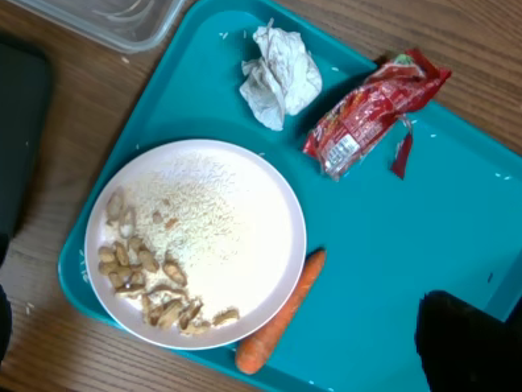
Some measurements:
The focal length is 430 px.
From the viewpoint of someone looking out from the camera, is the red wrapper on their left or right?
Right.
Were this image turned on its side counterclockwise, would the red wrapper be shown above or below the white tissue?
Above.
